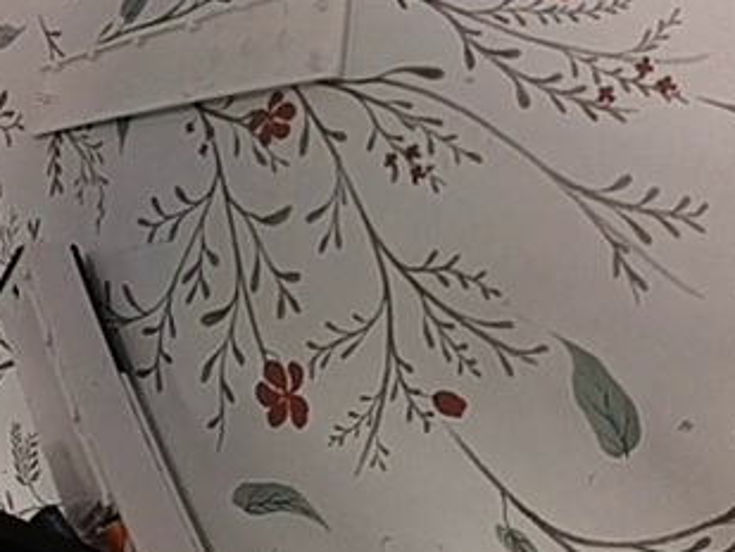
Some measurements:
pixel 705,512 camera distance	14.1 cm
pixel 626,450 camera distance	15.2 cm
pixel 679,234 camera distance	15.1 cm
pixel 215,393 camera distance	21.8 cm
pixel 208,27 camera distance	23.6 cm
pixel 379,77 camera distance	19.8 cm
